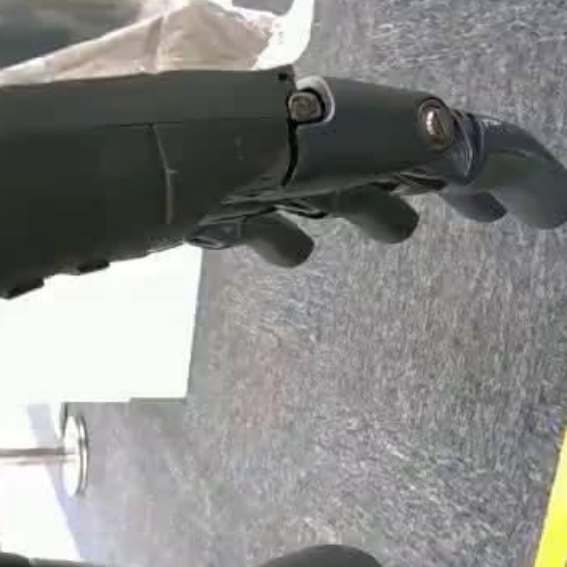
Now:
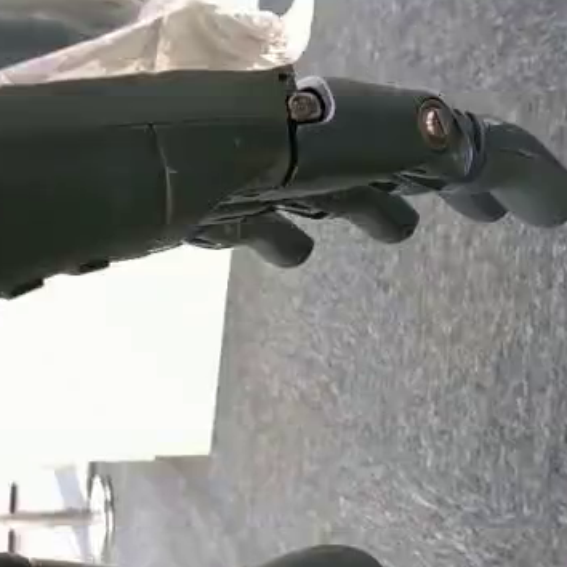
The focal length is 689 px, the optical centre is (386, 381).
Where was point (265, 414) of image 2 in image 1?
[242, 359]
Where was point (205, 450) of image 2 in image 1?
[181, 393]
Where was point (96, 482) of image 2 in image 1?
[70, 422]
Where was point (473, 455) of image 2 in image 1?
[449, 410]
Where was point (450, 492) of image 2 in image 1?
[425, 445]
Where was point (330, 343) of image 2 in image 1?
[309, 291]
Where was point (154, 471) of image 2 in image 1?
[129, 413]
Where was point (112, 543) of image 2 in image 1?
[88, 482]
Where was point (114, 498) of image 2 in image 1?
[88, 438]
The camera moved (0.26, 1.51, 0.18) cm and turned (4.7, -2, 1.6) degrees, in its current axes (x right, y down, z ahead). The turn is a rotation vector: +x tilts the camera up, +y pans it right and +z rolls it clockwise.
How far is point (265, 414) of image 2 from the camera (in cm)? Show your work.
In image 1: (242, 359)
Lens distortion: small
Without the rotation = (242, 359) rotated by (-4.7, 2, -1.6) degrees = (267, 419)
Shift in y = 419 - 414 = 5 px, too small to triangulate
Depth ≈ 167.0 cm
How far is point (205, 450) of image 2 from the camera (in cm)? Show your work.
In image 1: (181, 393)
Lens distortion: small
Without the rotation = (181, 393) rotated by (-4.7, 2, -1.6) degrees = (207, 455)
Shift in y = 455 - 450 = 5 px, too small to triangulate
Depth ≈ 197.9 cm
